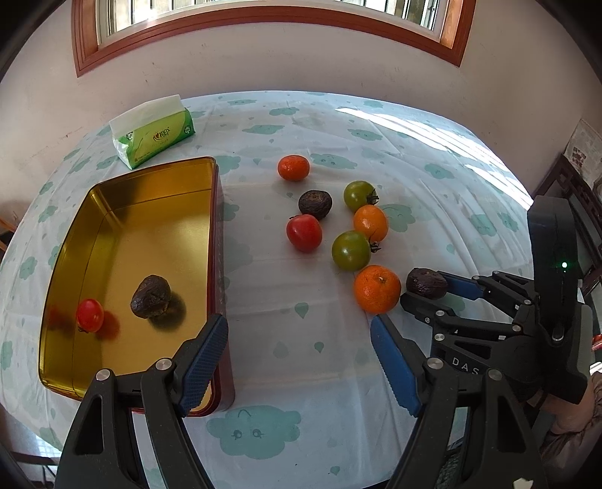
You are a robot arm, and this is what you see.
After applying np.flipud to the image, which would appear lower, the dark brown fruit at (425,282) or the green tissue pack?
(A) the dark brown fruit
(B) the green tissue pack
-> (B)
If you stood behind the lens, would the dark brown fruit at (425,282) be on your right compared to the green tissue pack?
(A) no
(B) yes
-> (B)
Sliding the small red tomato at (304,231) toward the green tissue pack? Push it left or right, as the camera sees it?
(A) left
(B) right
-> (A)
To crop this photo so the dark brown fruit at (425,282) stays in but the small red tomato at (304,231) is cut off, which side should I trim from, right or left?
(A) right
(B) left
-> (B)
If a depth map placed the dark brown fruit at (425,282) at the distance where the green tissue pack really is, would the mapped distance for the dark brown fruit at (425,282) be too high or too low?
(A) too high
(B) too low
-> (A)
